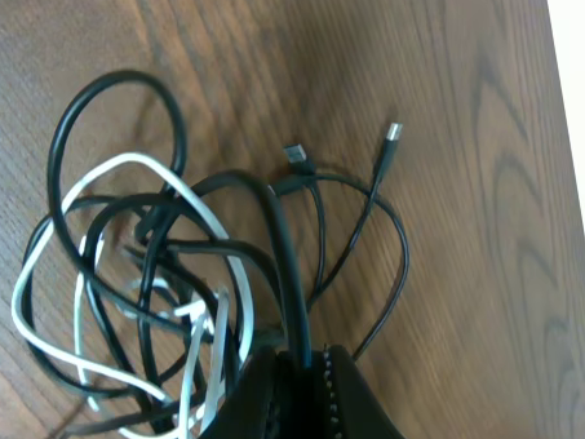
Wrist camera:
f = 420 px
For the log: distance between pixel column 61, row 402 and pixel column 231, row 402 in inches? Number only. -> 9.8
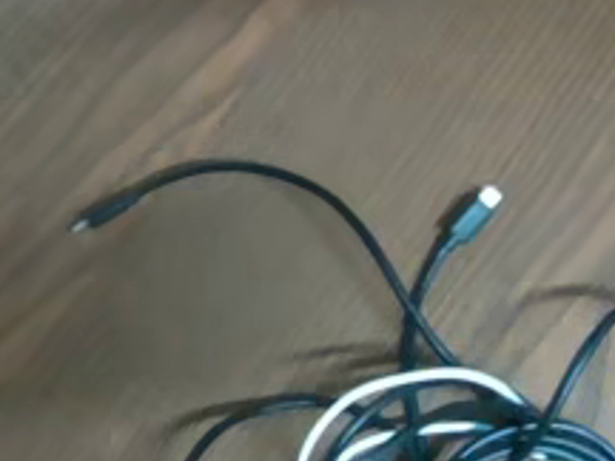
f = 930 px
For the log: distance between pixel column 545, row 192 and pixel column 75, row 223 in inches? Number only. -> 8.2
